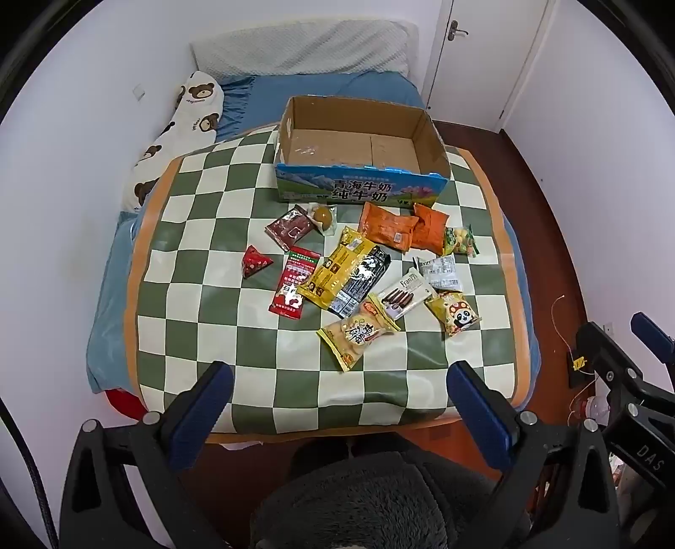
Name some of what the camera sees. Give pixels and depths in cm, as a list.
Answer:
- empty box [359,144]: 42.9 cm
- checkered bench [203,262]: 34.7 cm

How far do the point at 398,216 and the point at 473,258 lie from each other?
0.439 feet

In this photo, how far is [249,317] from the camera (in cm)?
32.1

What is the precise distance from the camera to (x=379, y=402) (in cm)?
28.4

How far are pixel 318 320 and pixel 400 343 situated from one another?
0.11 meters

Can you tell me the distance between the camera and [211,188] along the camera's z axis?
1.298 feet

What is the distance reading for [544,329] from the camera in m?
1.08

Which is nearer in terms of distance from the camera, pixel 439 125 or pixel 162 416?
pixel 162 416

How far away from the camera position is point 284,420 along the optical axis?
0.924 feet

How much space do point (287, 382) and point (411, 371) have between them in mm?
152

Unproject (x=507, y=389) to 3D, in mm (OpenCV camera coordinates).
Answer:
(231, 150, 277)

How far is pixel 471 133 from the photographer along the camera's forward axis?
1671 millimetres

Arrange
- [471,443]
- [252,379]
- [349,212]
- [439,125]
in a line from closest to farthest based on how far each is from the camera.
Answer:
[252,379], [349,212], [471,443], [439,125]

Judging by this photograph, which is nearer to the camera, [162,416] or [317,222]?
[162,416]

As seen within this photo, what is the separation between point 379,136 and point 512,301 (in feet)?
1.24

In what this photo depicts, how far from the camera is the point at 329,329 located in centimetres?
31.0

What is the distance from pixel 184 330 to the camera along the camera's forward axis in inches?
12.24

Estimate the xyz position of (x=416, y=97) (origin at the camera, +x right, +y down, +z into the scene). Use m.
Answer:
(0.451, -1.077, 1.196)
